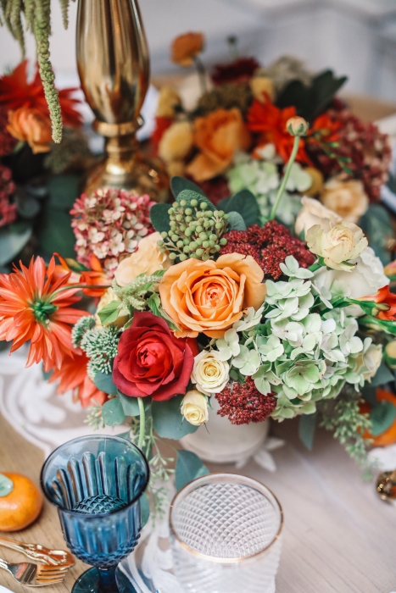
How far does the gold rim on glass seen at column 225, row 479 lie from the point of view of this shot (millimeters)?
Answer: 700 mm
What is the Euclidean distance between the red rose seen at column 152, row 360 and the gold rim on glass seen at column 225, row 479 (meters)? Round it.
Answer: 0.12 m
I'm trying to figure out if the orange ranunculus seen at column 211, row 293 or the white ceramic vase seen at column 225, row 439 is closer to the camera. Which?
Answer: the orange ranunculus
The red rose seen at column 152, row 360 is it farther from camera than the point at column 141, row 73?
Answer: nope
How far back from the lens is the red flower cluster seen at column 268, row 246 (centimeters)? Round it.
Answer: 75 cm
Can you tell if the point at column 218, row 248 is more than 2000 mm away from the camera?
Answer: nope
